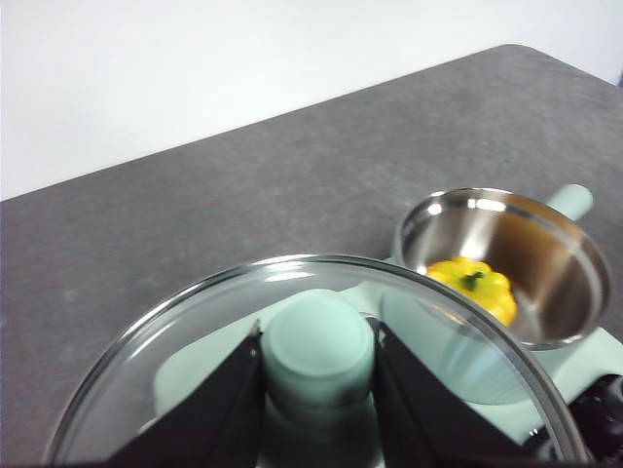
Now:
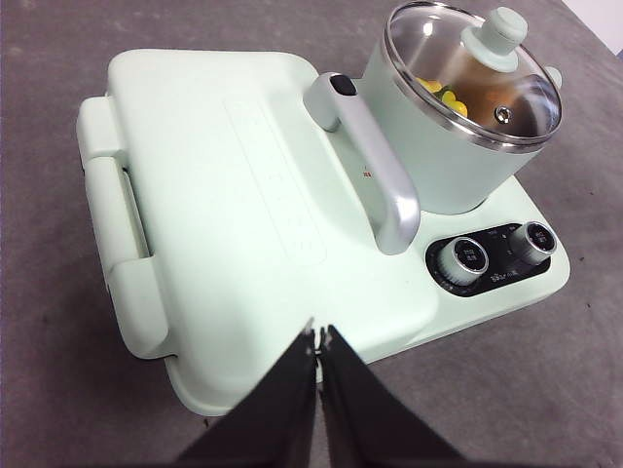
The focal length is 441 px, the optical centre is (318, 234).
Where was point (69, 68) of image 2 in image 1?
hidden
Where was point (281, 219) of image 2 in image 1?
out of view
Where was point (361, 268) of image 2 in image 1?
out of view
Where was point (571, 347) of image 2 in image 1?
out of view
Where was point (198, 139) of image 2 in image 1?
hidden
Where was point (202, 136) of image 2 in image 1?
hidden
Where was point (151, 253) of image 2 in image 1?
out of view
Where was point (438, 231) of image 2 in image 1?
[525, 424]
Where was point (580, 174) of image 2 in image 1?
out of view
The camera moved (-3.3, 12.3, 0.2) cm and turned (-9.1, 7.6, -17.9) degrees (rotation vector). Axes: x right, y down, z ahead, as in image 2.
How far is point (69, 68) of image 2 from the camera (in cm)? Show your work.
In image 1: hidden, so can't triangulate
Depth by eye ≈ 40.7 cm
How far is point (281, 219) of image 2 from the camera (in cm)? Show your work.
In image 1: out of view, so can't triangulate
Depth by eye ≈ 28.1 cm
